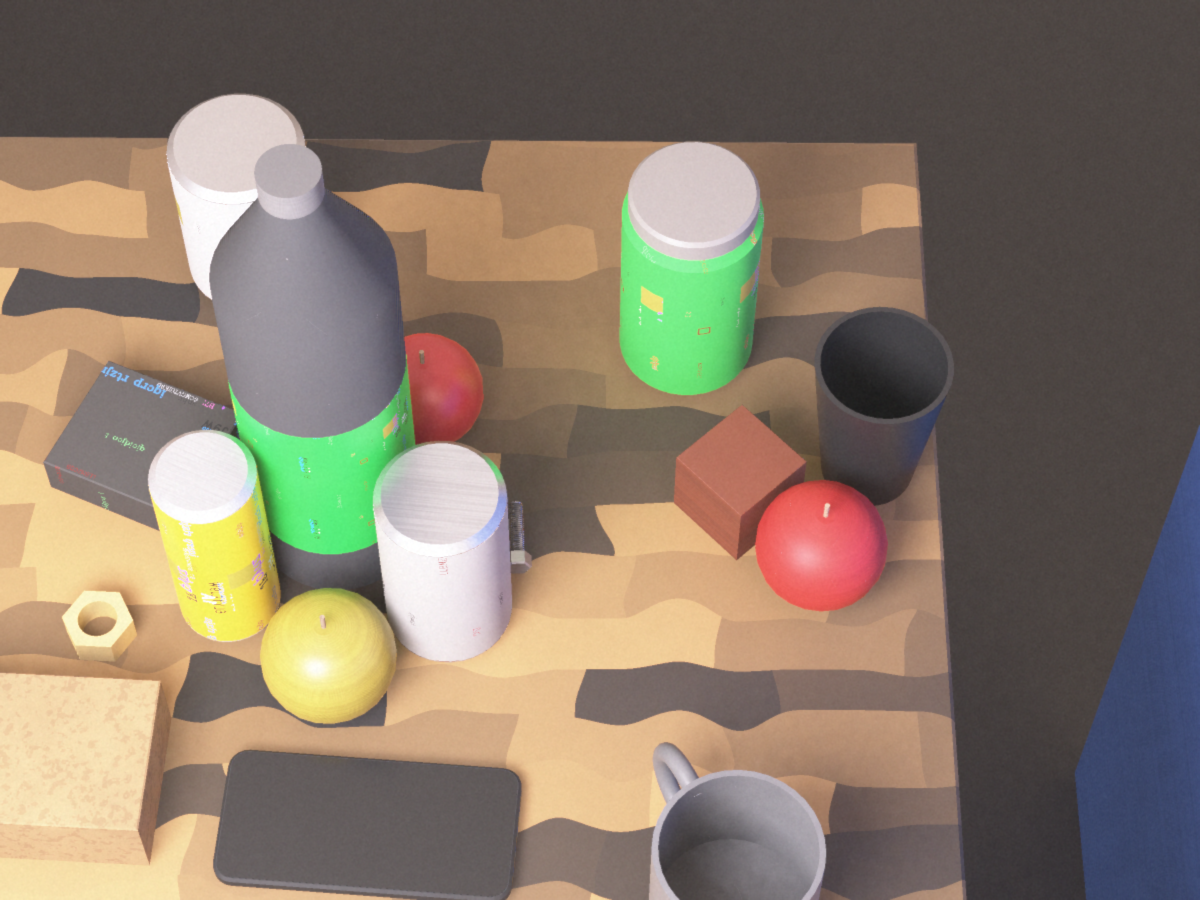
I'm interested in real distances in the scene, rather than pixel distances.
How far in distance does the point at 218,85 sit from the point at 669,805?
1617 millimetres

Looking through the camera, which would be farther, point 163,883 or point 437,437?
point 437,437

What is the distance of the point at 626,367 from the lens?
155.9 centimetres

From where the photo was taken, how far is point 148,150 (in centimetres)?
163.5

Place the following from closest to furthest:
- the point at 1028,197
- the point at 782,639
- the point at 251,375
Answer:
the point at 251,375 → the point at 782,639 → the point at 1028,197

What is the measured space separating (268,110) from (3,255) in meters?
0.20

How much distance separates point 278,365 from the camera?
129.9 cm

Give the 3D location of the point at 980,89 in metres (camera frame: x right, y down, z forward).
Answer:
(0.381, -0.361, 2.806)

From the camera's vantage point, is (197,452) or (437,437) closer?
(197,452)

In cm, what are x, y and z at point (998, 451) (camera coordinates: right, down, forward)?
(36.8, 0.1, 258.7)

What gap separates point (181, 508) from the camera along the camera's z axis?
4.450 ft

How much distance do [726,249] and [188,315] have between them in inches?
12.94

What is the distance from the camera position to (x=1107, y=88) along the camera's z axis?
2.81 m

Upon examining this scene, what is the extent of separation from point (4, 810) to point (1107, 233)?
1.60 metres

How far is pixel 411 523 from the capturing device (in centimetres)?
136.7

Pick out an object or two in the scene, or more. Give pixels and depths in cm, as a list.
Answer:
- nut [95, 609]: 146.9 cm
- phone [368, 827]: 140.7 cm

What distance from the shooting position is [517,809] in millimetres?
1413

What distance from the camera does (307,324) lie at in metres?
1.28
